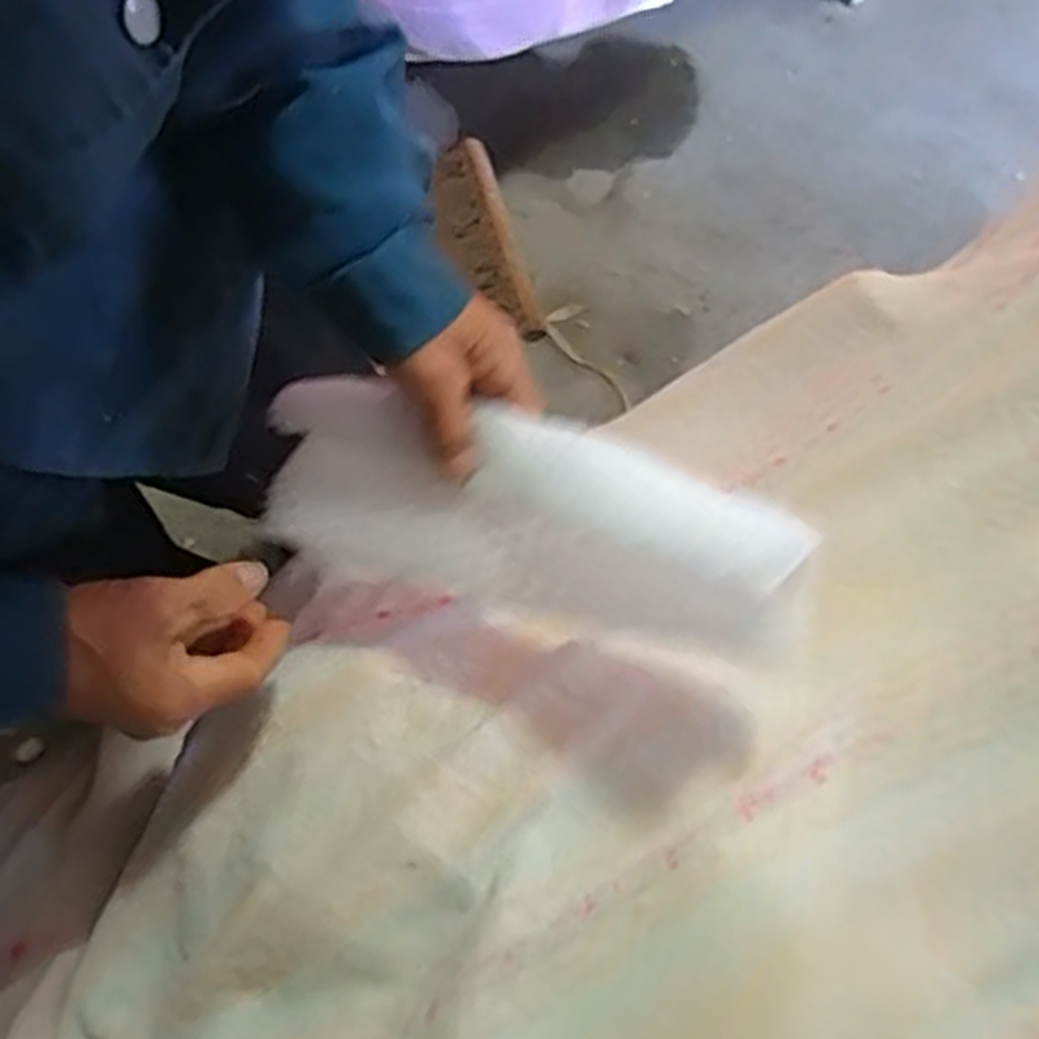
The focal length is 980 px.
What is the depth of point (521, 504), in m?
0.47
